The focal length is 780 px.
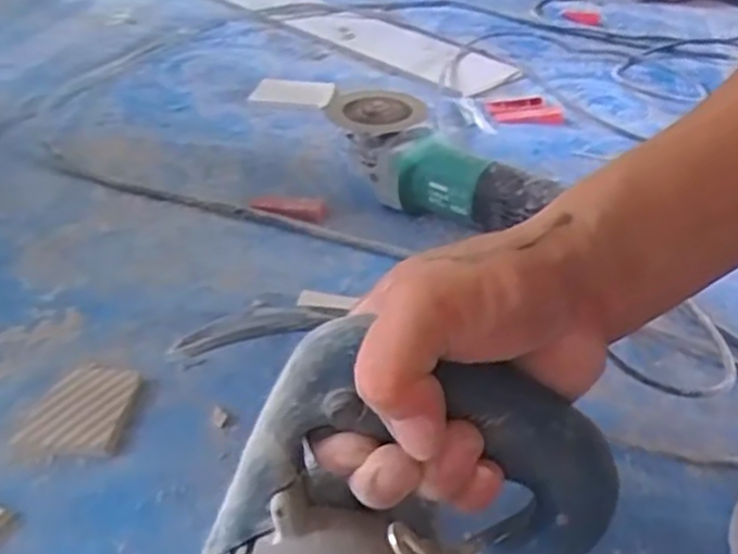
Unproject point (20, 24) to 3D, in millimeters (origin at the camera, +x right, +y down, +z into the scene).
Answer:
(-490, -359, 1127)

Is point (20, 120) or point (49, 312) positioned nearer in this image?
point (49, 312)

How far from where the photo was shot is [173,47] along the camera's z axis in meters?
1.073

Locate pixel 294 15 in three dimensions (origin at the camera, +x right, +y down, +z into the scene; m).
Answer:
(-0.111, -0.394, 1.161)

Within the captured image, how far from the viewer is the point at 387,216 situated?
738 mm

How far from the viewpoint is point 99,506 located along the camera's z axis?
0.483m

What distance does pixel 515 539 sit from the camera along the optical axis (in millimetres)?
308

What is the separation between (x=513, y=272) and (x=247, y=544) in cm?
14.4

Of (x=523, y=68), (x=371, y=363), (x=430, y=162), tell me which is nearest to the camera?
(x=371, y=363)

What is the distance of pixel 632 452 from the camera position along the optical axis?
0.493 m

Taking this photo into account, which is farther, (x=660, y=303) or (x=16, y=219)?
(x=16, y=219)

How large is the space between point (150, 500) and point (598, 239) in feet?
1.079

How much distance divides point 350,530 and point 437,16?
104.0cm

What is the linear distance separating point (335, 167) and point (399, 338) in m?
0.594

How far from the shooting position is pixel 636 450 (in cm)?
49.5

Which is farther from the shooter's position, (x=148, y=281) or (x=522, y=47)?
(x=522, y=47)

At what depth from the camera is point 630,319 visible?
0.301 metres

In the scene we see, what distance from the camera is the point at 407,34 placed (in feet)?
3.699

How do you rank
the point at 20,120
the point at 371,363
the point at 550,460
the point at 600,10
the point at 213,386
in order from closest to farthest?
the point at 371,363 < the point at 550,460 < the point at 213,386 < the point at 20,120 < the point at 600,10

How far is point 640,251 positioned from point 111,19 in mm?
1073

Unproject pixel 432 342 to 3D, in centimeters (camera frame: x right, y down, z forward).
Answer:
(2.1, 2.1, 25.5)

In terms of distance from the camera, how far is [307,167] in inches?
32.67

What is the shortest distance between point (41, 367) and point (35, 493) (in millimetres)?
111
